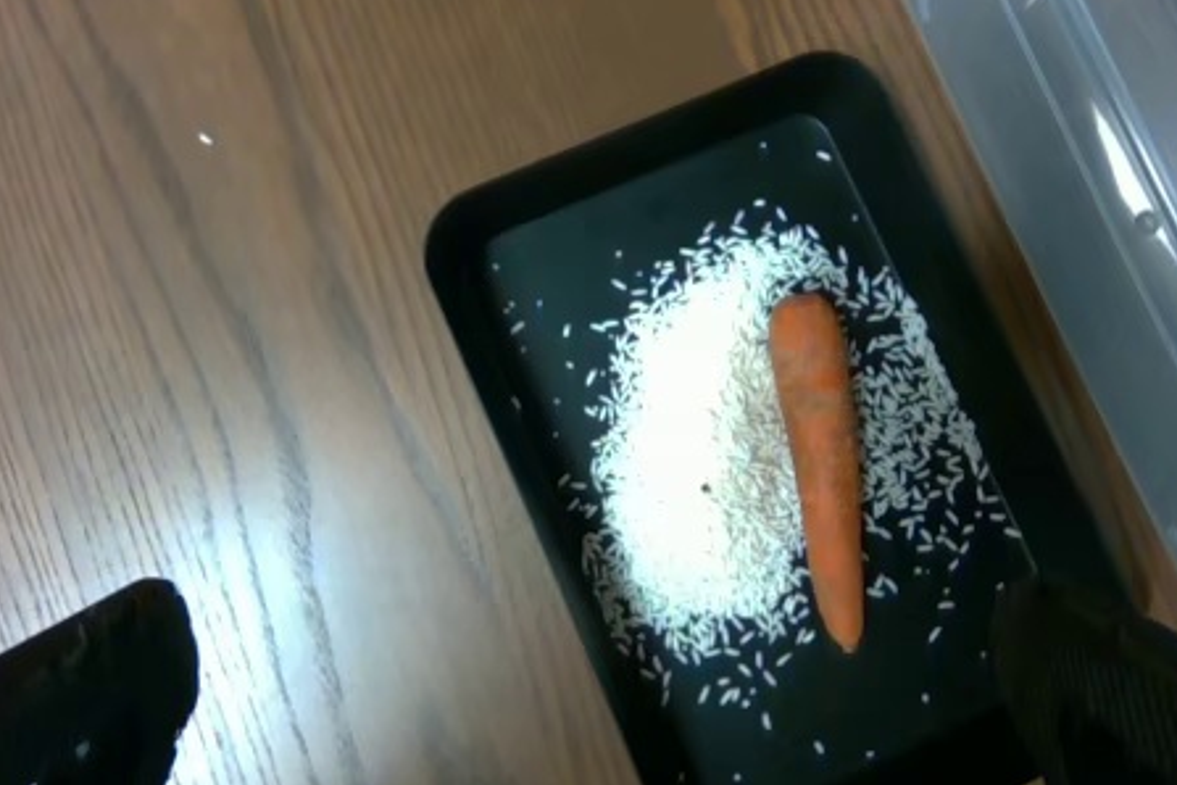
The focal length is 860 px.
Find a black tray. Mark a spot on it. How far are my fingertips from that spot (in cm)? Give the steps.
Where the fingertips would meet: at (582, 623), depth ≈ 9.5 cm
Black tray: at (593, 214), depth ≈ 35.3 cm
Forward = object depth − fingertip depth = 35.3 − 9.5 = 25.8 cm
Right of the fingertips ≈ 0.2 cm
Down from the fingertips ≈ -7.7 cm
Straight-line distance = √(forward² + right² + down²) = √(25.8² + 0.2² + (-7.7)²) = 26.9 cm
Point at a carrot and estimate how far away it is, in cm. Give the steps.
Location: (809, 349)
Opposite edges: (800, 295), (855, 649)
Size in pixels = √((855 − 800)² + (649 − 295)²) = 358 px
True size ≈ 13.9 cm
Depth = focal length × true size / size in pixels = 860 × 13.9 / 358 = 33.4 cm
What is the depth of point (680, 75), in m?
0.366
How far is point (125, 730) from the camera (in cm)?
8.7
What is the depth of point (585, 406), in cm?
34.3
